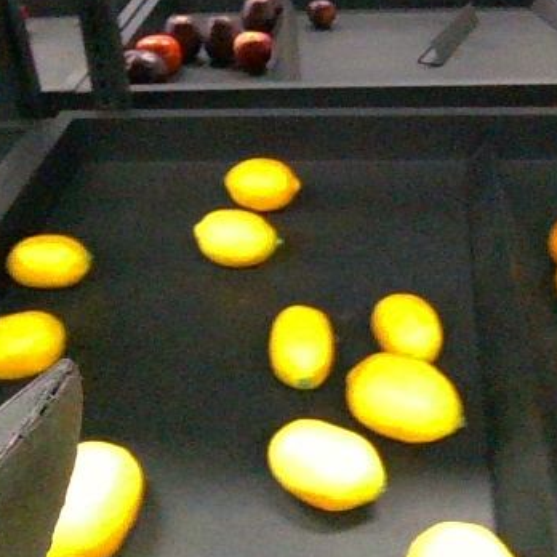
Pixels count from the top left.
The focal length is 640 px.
[request] check: width of the mango < 2.5 cm?
[reply] no
[request] How long is the mango? (Unit: cm)
[reply] 9.1
[request] i need the depth for the mango
(Unit: cm)
[reply] 46.2
